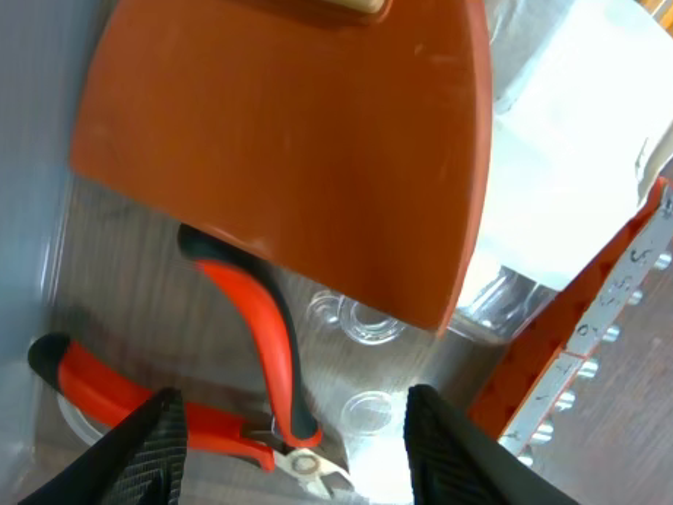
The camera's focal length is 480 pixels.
From the lens, the pliers at <98, 390> is about 14.0 cm away.
To bring the tool in line with the pliers at <98, 390>, nudge it left.
